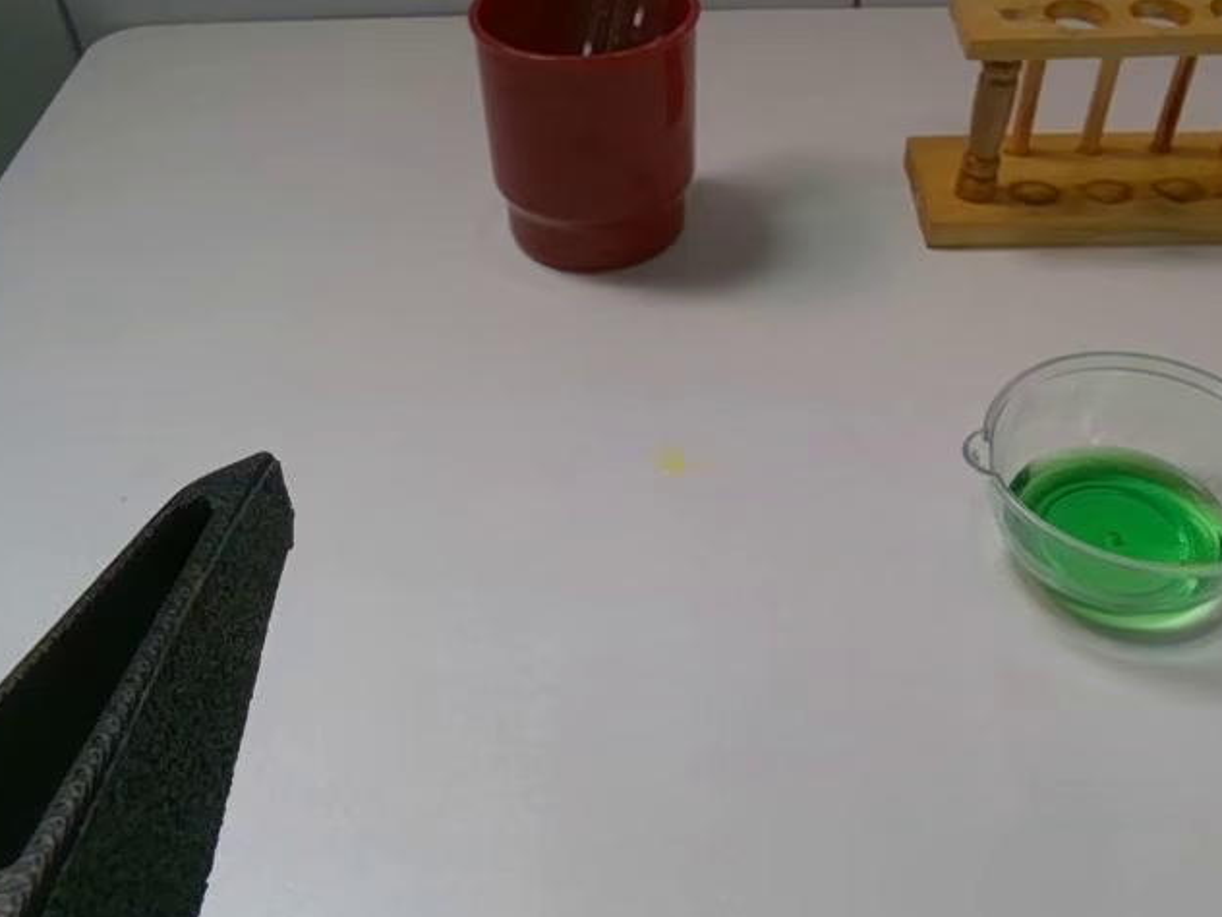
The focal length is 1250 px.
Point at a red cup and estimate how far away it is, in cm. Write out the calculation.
Pixel: (584, 111)
Opposite edges: (486, 117), (693, 117)
Span in pixels = 693 - 486 = 207 px
Physical span ≈ 7.3 cm
Depth = focal length · physical span / span in pixels = 1250 · 7.3 / 207 = 44.1 cm
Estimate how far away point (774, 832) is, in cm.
31.7
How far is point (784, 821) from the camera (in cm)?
32.0
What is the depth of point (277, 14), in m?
0.642
